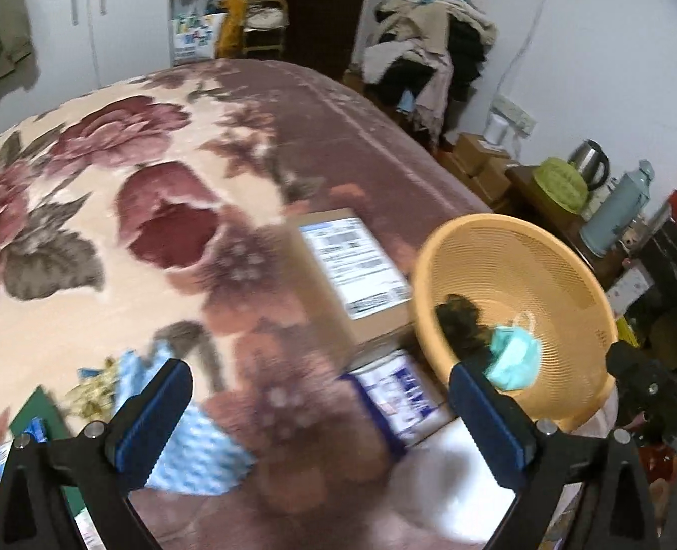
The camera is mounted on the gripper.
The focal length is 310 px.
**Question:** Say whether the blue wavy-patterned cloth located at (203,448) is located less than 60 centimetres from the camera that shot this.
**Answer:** yep

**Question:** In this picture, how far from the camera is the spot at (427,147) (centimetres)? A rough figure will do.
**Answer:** 151 centimetres

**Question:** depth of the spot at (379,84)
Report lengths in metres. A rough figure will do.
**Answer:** 1.33 metres

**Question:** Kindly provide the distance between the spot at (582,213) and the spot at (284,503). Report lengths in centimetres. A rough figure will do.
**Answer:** 128 centimetres

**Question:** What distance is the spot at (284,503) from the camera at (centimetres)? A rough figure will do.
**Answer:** 23 centimetres

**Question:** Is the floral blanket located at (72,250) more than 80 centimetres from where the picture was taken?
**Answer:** nope

